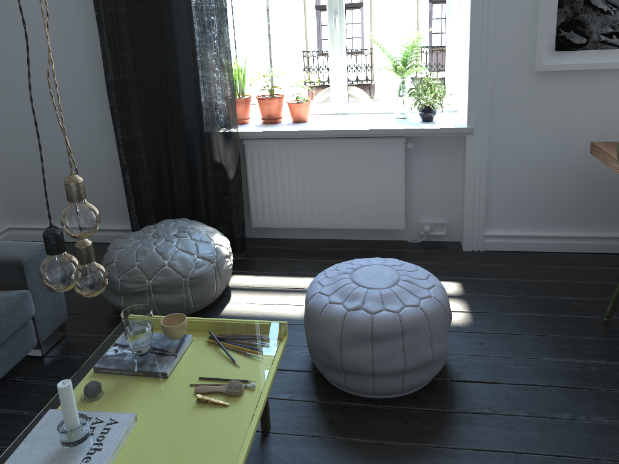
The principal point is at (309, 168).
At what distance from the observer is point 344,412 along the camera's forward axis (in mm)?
1984

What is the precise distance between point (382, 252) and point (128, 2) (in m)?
2.10

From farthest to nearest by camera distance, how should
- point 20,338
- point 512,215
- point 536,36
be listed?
point 512,215 > point 536,36 > point 20,338

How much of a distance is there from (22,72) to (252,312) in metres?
2.19

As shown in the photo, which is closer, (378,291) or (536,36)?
(378,291)

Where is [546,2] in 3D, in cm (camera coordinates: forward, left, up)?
(279, -124, 87)

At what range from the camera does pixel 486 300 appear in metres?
2.68

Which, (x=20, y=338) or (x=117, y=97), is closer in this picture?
(x=20, y=338)

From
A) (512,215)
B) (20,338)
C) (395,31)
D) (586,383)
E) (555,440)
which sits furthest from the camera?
(395,31)

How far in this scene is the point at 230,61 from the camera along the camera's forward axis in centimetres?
308

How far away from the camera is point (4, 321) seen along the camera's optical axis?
6.93 ft

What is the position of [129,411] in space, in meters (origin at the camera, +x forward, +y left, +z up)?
(10.49, 3.56, -4.78)

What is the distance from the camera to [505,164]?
3090 millimetres

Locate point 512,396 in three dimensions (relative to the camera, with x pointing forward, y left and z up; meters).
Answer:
(2.02, -0.77, -0.86)

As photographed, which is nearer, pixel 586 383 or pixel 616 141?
pixel 586 383

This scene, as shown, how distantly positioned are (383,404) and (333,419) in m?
0.20

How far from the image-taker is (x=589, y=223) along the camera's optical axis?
10.2 ft

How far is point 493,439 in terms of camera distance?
1.82 meters

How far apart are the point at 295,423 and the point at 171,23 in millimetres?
2208

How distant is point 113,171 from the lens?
11.5 feet

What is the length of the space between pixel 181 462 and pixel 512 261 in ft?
29.7

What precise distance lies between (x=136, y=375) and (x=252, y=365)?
2.44 metres

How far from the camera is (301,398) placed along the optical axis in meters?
2.07
